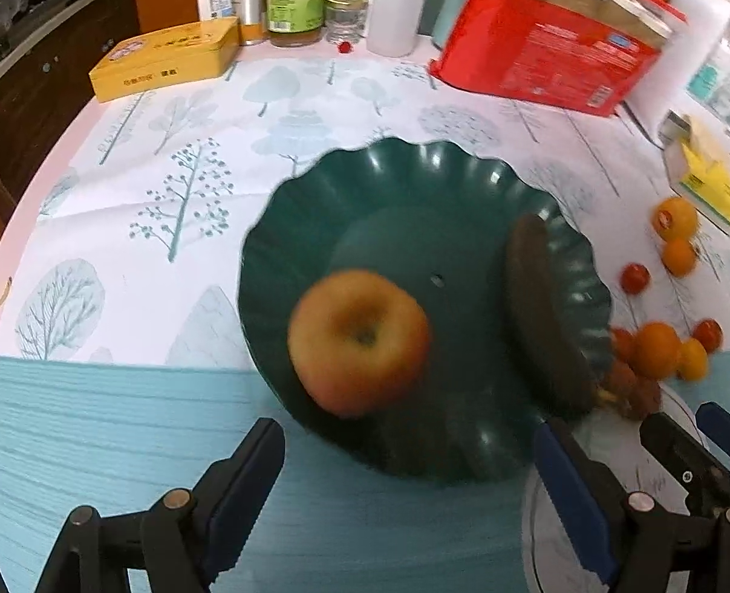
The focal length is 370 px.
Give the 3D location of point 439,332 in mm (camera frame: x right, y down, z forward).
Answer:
(45, 21, 220)

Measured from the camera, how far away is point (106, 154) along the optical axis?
28.8 cm

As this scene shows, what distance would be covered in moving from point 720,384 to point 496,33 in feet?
1.364

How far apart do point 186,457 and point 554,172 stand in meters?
0.385

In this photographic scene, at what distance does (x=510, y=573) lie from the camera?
15.6 centimetres

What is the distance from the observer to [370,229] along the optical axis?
9.96 inches

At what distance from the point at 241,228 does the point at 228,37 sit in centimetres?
29.2

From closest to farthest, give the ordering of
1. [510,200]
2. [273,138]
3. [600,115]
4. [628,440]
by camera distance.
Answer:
[628,440] < [510,200] < [273,138] < [600,115]

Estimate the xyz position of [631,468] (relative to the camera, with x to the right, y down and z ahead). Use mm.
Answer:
(182, 117, 188)

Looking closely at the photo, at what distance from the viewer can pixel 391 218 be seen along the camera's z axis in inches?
10.21

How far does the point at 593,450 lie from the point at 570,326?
0.285ft

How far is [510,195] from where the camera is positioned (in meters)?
0.269

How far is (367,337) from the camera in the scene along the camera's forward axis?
15.9 centimetres

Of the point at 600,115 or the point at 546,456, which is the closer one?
the point at 546,456

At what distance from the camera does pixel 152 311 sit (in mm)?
216

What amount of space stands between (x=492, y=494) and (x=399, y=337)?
111 mm

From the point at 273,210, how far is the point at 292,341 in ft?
0.345

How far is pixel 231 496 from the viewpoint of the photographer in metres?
0.076

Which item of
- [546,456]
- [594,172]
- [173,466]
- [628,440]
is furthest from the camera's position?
[594,172]

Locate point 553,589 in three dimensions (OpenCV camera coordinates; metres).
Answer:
(0.109, 0.175, 0.149)

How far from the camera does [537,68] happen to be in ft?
1.097

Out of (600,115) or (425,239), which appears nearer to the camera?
(425,239)

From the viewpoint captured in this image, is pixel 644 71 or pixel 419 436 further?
pixel 644 71
